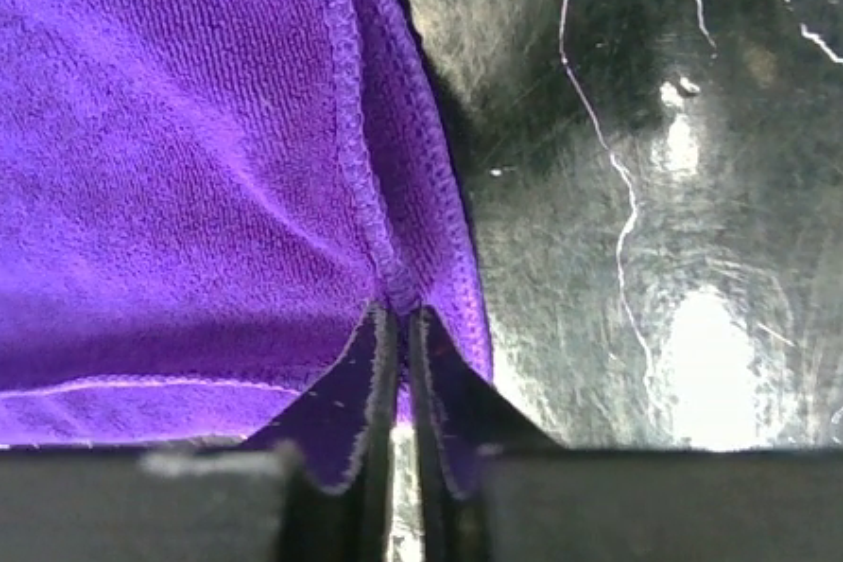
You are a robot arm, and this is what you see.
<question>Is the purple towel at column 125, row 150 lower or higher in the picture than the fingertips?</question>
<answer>The purple towel at column 125, row 150 is higher in the picture.</answer>
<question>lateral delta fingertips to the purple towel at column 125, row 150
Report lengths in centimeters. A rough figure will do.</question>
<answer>Roughly 6 cm to the left for the purple towel at column 125, row 150.</answer>
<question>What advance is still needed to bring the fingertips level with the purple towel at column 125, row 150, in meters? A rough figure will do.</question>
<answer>About 0.03 m along the axis.</answer>
